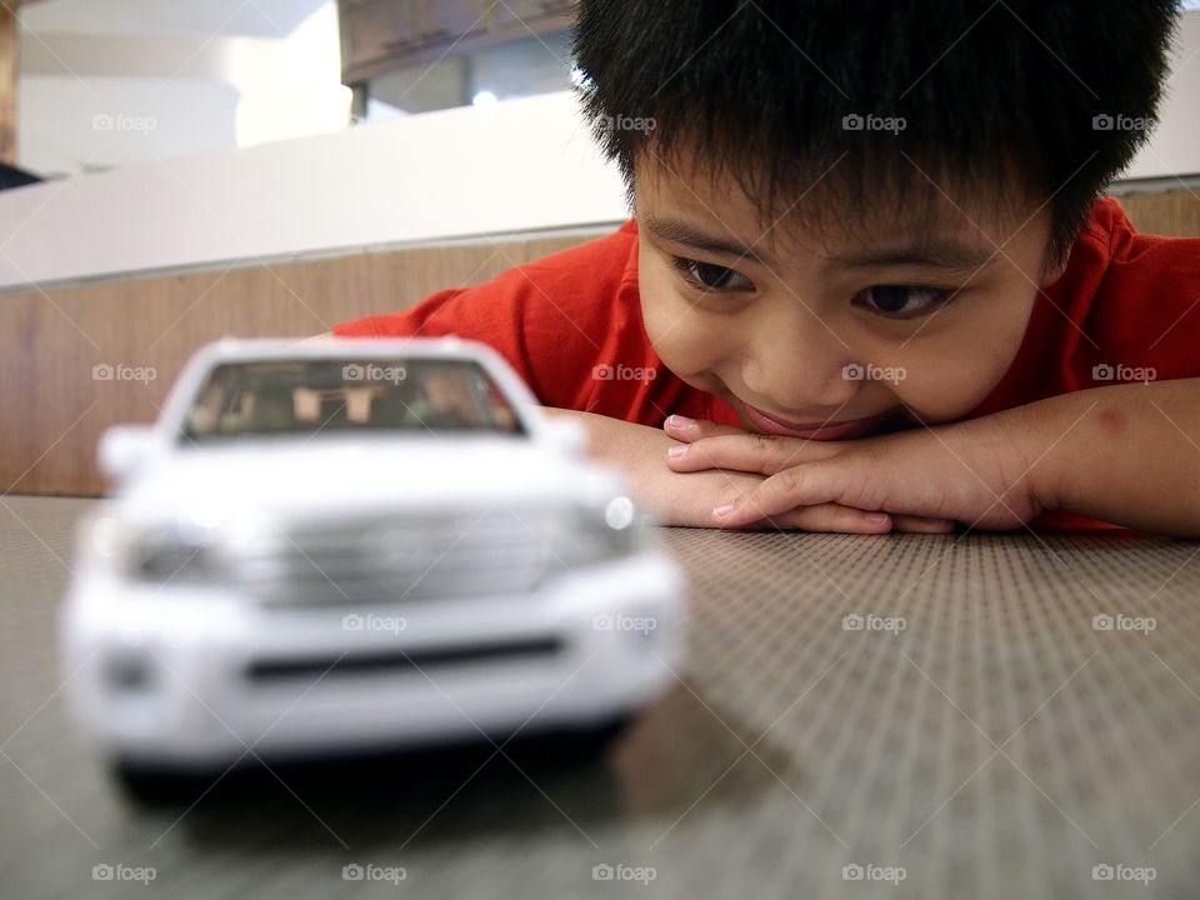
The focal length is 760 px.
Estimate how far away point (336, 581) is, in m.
0.086
